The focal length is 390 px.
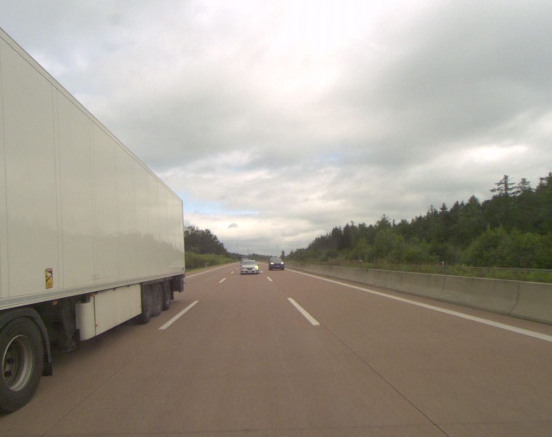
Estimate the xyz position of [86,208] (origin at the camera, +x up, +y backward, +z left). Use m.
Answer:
(0.15, -5.91, 2.94)

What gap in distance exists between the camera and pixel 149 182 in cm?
1009

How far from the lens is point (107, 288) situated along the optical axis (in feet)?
21.4

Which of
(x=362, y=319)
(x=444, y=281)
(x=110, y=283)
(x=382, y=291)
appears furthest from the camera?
(x=382, y=291)

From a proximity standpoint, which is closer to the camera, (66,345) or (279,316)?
(66,345)

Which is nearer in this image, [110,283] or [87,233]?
[87,233]

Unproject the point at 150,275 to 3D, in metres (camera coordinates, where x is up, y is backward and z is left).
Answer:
(-1.44, -9.62, 3.22)

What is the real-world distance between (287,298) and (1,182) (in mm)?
12419

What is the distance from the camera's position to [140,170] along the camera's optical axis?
9.21 metres

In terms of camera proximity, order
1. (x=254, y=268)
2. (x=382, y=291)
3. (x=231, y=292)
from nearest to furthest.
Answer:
(x=382, y=291) < (x=231, y=292) < (x=254, y=268)

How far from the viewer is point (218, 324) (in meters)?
9.82

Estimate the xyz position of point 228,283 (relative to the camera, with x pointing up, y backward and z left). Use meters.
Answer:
(-4.26, -24.98, 3.17)

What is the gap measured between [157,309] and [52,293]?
20.1ft

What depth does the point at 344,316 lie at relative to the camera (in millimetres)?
10640

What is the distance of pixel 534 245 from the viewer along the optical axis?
198 feet

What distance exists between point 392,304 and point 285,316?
405cm

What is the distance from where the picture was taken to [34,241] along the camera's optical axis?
14.3 ft

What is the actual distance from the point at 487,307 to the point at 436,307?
1.53m

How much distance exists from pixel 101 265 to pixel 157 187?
16.2 feet

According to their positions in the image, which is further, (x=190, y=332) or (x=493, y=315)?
(x=493, y=315)

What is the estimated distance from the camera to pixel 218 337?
321 inches

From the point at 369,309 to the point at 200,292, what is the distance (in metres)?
9.93

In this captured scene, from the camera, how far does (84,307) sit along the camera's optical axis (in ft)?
19.4
